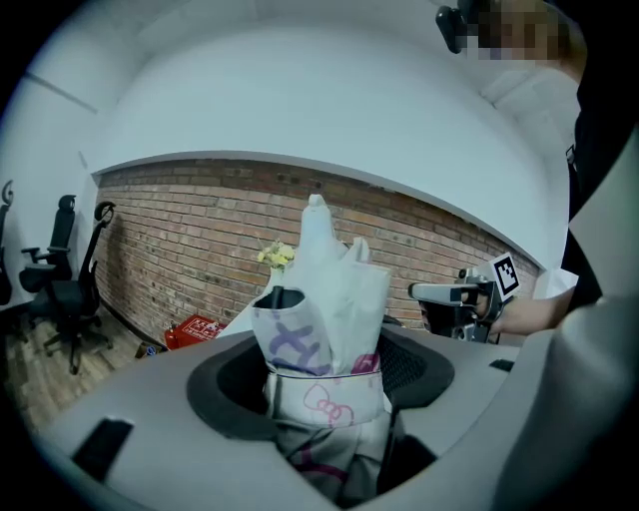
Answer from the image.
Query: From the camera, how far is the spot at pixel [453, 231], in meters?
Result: Approximately 0.746 metres
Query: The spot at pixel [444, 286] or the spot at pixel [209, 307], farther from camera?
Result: The spot at pixel [209, 307]
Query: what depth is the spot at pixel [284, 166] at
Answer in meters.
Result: Approximately 0.676 metres
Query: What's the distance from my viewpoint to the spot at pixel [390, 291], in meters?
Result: Approximately 0.755 metres
